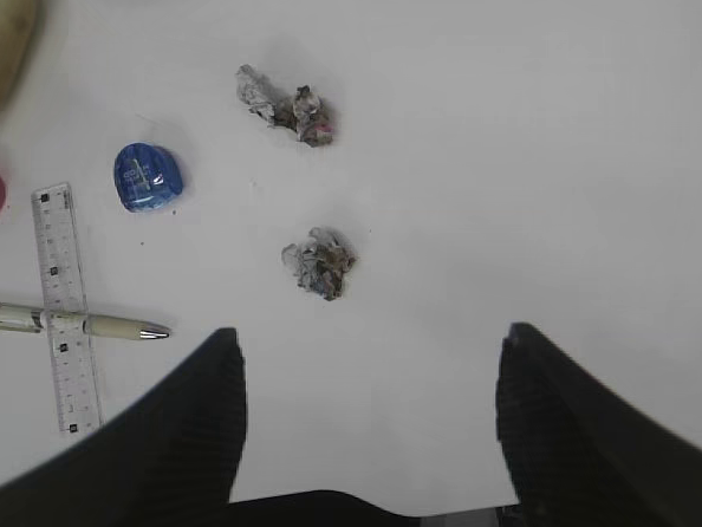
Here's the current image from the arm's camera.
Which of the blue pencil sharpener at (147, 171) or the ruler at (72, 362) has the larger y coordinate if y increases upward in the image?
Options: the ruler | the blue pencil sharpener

the blue pencil sharpener

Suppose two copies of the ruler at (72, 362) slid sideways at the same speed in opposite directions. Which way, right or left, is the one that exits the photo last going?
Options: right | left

right

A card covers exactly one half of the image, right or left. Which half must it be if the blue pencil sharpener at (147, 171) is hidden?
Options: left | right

left

